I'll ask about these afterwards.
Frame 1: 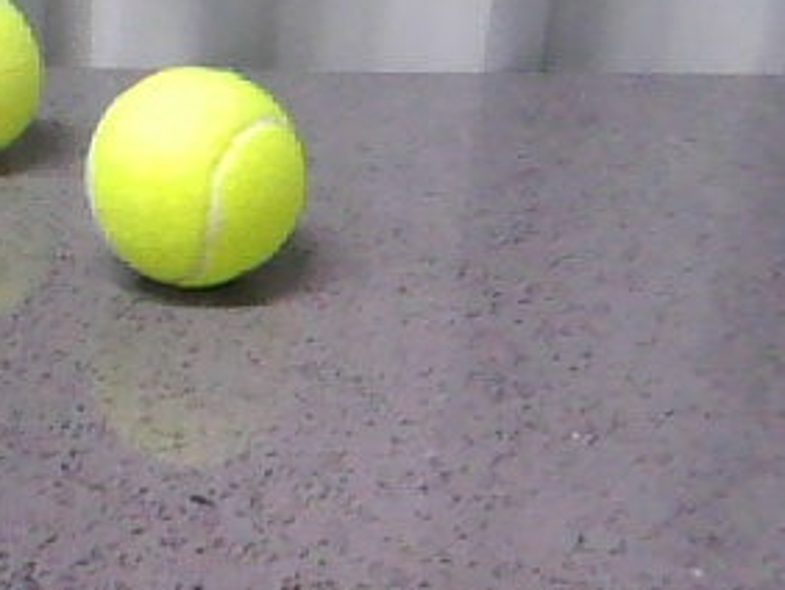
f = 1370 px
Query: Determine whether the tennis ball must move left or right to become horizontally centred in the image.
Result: Right.
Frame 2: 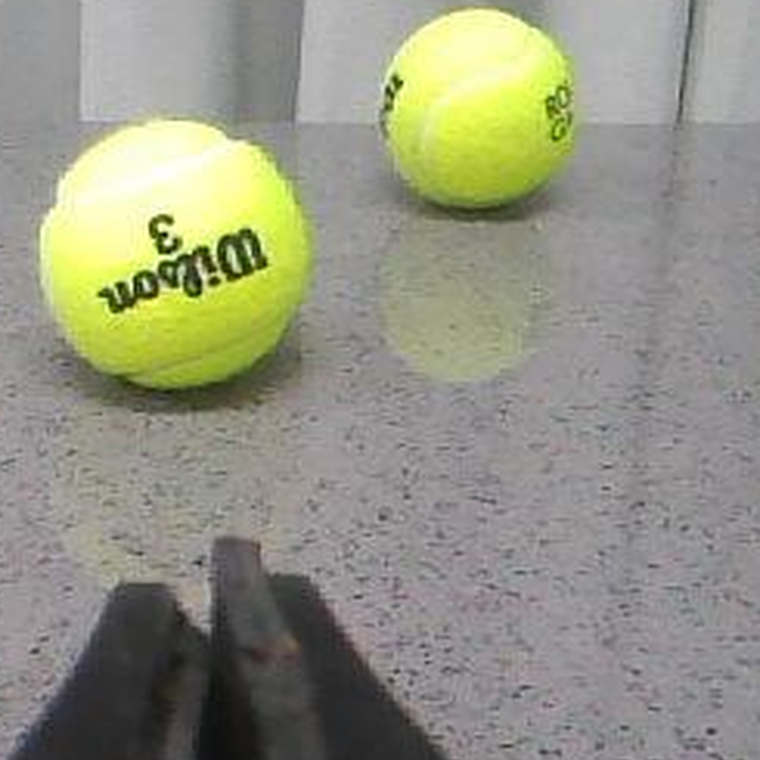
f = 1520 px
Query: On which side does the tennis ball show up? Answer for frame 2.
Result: Left.
